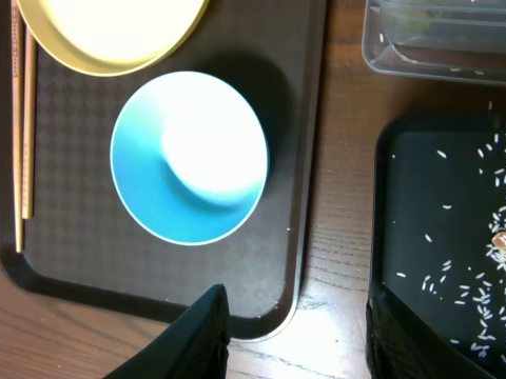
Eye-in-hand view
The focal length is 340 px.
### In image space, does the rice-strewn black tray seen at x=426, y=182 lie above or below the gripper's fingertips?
Above.

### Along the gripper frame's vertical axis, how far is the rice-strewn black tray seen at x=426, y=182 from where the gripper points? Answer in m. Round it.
Down 0.03m.

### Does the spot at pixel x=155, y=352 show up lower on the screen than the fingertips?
Yes.

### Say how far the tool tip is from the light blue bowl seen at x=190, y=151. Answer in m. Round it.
Approx. 0.22m.

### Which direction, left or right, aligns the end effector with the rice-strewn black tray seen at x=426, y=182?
Right.

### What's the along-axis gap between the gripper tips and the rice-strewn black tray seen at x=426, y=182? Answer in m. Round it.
Approx. 0.15m.

